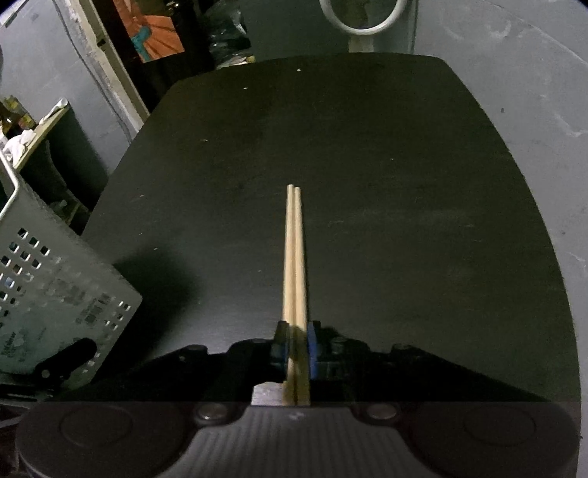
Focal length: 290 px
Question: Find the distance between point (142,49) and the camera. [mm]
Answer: 1253 millimetres

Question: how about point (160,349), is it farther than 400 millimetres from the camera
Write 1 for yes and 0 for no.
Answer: 0

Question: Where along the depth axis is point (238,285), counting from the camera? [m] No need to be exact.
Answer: 0.21 metres

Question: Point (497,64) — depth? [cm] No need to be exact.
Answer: 23 centimetres

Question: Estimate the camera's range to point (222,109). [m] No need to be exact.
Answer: 0.36 metres

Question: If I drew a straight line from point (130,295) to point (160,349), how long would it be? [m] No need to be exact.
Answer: 0.05 metres

